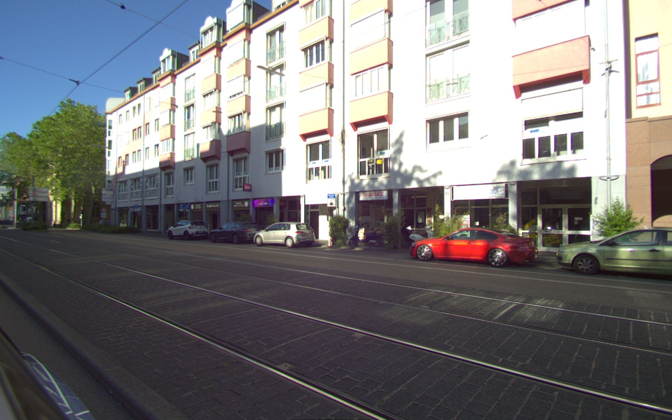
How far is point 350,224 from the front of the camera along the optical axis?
2001 centimetres

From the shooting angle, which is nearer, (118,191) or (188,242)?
(188,242)

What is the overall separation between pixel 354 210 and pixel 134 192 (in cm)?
3364

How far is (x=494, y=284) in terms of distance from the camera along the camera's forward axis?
10.5m

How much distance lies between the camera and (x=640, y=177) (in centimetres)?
1180

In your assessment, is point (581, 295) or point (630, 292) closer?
point (581, 295)

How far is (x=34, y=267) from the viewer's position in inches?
537

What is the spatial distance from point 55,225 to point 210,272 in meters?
71.8

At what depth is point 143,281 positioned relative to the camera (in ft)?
32.8

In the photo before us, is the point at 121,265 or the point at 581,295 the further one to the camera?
the point at 121,265

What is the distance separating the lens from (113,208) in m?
46.3

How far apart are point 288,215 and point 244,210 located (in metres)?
3.43

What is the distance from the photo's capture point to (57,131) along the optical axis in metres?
48.2

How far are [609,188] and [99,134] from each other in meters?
64.3

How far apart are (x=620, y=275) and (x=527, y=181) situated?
4941 mm

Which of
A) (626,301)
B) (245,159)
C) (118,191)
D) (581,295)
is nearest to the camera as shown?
(626,301)

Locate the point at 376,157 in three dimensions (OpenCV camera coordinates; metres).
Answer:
(2.54, -2.74, 19.22)

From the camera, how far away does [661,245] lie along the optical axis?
32.3 feet

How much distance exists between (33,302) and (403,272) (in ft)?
35.6

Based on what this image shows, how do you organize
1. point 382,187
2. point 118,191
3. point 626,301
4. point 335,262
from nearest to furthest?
1. point 626,301
2. point 335,262
3. point 382,187
4. point 118,191

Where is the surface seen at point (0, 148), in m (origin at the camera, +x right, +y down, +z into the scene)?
(-69.50, -12.24, 73.53)

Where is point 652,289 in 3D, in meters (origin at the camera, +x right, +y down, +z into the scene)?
(9.08, 2.21, 9.85)

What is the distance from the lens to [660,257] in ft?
31.7
